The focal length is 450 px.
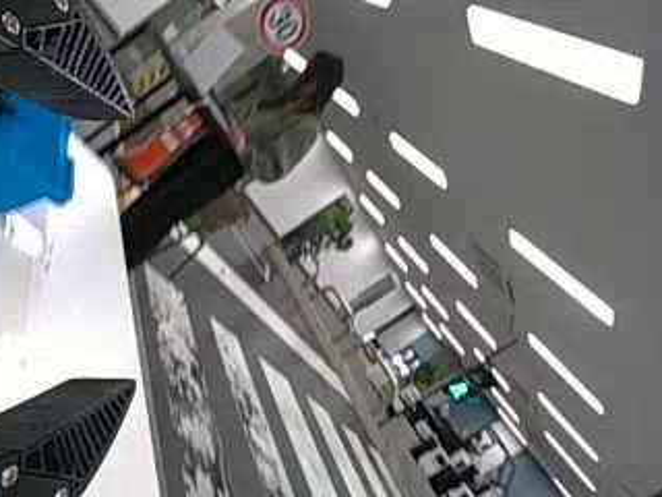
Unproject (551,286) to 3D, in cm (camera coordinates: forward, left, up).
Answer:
(444.2, -209.3, -36.6)

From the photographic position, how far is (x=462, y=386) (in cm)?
664.8

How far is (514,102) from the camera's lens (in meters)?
3.25

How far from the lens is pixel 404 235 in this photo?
6707 millimetres

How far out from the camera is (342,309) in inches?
259.10

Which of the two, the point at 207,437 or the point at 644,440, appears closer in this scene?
the point at 207,437

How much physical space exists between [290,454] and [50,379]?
3.05 metres

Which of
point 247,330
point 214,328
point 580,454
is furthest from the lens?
point 580,454

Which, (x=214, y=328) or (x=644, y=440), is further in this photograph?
(x=644, y=440)

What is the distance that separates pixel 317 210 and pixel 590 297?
3602 millimetres

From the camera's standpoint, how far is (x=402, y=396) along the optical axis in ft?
21.48

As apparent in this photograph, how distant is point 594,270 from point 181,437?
10.746 feet

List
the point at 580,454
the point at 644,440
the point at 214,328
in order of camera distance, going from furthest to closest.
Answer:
the point at 580,454
the point at 644,440
the point at 214,328

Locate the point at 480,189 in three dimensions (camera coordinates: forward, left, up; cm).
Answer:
(448.2, -144.8, 57.5)

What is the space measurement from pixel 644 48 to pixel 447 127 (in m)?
2.20

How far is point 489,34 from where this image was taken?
2.92 meters

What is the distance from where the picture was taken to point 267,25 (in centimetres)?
366.5

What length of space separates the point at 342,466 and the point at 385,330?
2801 mm

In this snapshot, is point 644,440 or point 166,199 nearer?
point 166,199

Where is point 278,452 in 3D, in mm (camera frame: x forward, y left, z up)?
(2929, 351, -1341)

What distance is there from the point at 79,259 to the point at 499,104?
11.272ft

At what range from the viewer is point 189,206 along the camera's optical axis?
2.01 meters

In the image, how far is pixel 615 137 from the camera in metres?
2.64
